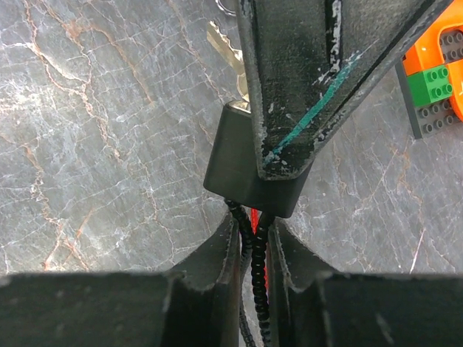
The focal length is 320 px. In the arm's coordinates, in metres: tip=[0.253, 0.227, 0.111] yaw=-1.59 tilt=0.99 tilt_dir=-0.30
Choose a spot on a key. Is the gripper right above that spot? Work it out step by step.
Key: pixel (217, 38)
Going straight down, the gripper lands at: (203, 206)
Offset right in the picture ~ 0.006 m
Offset up in the picture ~ 0.126 m
Picture right, in the arm's axes = (cos(yaw), sin(yaw)) = (cos(-1.59), sin(-1.59)) = (-0.019, -1.000)
Picture up, in the arm's axes = (-sin(yaw), cos(yaw)) = (1.000, -0.019)
Move = offset right * picture right + offset up * picture up = 0.006 * (-0.019, -1.000) + 0.126 * (1.000, -0.019) = (0.126, -0.008) m
New position = tip + move = (0.253, 0.227) + (0.126, -0.008) = (0.379, 0.219) m
Length of the move = sqrt(0.126**2 + (-0.008)**2) = 0.126 m
Lined up (within 0.02 m)? 0.126 >= 0.02, so no
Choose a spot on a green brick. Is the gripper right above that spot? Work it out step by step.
Green brick: pixel (428, 83)
Going straight down, the gripper lands at: (203, 206)
Offset right in the picture ~ 0.205 m
Offset up in the picture ~ 0.114 m
Picture right, in the arm's axes = (cos(yaw), sin(yaw)) = (cos(-1.59), sin(-1.59)) = (-0.019, -1.000)
Picture up, in the arm's axes = (-sin(yaw), cos(yaw)) = (1.000, -0.019)
Move = offset right * picture right + offset up * picture up = 0.205 * (-0.019, -1.000) + 0.114 * (1.000, -0.019) = (0.110, -0.207) m
New position = tip + move = (0.253, 0.227) + (0.110, -0.207) = (0.363, 0.020) m
Length of the move = sqrt(0.110**2 + (-0.207)**2) = 0.234 m
Lined up (within 0.02 m)? 0.234 >= 0.02, so no
